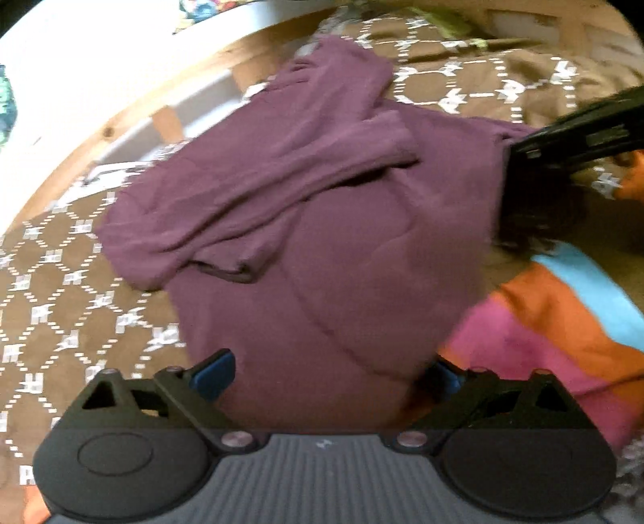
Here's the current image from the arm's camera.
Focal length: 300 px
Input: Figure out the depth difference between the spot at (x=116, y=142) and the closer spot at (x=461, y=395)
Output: Just about 0.361 meters.
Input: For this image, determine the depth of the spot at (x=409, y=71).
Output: Roughly 0.322 meters from the viewpoint.
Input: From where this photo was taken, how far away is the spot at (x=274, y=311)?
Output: I'd estimate 0.211 meters.
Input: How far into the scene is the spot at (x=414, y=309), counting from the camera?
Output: Close to 0.172 meters.
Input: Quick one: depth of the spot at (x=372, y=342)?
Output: It's roughly 0.169 meters from the lens.
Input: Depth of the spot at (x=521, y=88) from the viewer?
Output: Around 0.217 meters.
